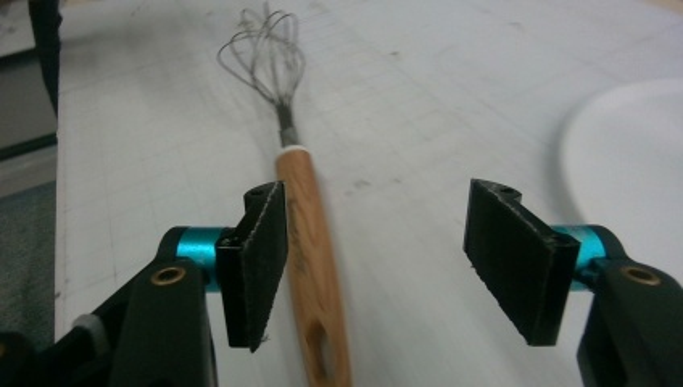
Q: What is the distance between the camera and pixel (x=218, y=110)?
A: 10.1 in
Q: Please report the distance between the lens and pixel (x=622, y=158).
A: 7.4 in
Q: Now find how far pixel (x=401, y=92) is from pixel (x=260, y=287).
A: 8.3 in
Q: Which is at less depth: pixel (x=368, y=305) or pixel (x=401, y=92)?
A: Pixel (x=368, y=305)
Q: What is the depth value of pixel (x=260, y=287)?
A: 3.0 in
Q: What's the depth of pixel (x=620, y=249) in this frame?
A: 2.9 in
Q: What's the camera depth reading for pixel (x=416, y=307)?
A: 6.1 in
